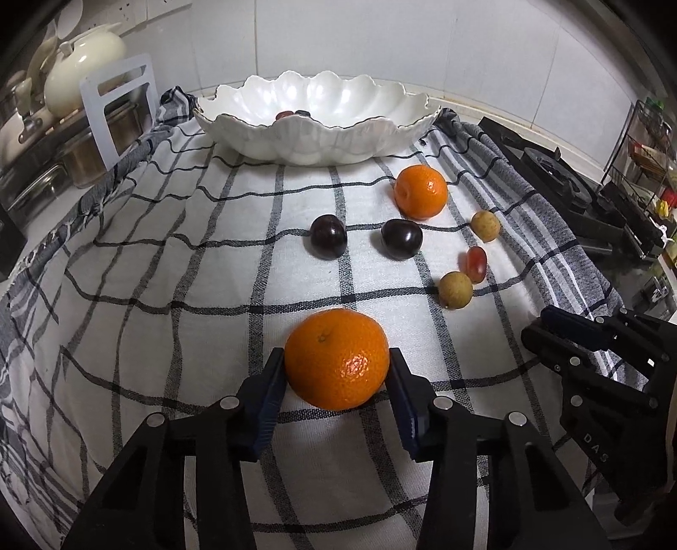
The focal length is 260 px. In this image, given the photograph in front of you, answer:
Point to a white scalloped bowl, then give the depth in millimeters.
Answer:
(317, 139), 180 millimeters

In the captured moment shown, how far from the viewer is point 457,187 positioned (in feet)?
0.794

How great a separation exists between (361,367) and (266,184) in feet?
0.632

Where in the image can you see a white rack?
(122, 105)

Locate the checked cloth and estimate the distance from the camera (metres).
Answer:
[169,262], 0.161 metres

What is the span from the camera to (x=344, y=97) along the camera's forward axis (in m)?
0.332

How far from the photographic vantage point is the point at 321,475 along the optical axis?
9.8 centimetres

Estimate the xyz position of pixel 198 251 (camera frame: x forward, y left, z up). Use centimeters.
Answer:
(17.0, 10.0, 2.7)

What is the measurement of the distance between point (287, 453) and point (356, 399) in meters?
0.047

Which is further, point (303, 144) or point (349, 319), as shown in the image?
point (303, 144)

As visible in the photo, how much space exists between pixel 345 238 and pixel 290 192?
0.277ft

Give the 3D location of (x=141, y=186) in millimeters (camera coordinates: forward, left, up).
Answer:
(218, 220, 114)

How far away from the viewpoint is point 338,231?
0.163 meters

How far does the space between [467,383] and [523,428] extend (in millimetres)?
77

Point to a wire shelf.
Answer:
[647, 139]

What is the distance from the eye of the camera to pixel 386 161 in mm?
256

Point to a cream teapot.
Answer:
[84, 67]

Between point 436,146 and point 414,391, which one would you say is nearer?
point 414,391

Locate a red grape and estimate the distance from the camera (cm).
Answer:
[477,263], 16.5 cm

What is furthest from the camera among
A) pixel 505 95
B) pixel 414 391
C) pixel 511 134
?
pixel 505 95

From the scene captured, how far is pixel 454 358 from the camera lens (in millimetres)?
137

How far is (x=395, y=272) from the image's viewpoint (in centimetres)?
17.0

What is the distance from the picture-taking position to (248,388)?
84mm
